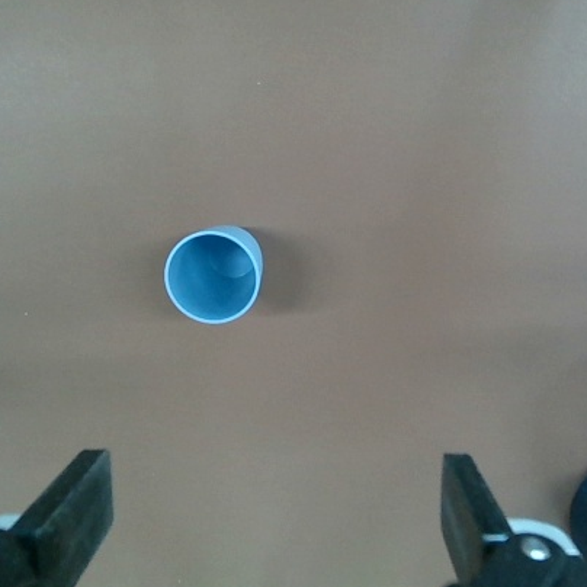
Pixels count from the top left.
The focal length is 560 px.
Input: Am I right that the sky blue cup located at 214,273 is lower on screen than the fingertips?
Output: No
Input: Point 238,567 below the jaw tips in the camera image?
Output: Yes
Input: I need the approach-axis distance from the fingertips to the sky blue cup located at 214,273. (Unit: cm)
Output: 39.9 cm
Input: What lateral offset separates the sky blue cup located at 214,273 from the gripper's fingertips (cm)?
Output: Left: 8.9 cm
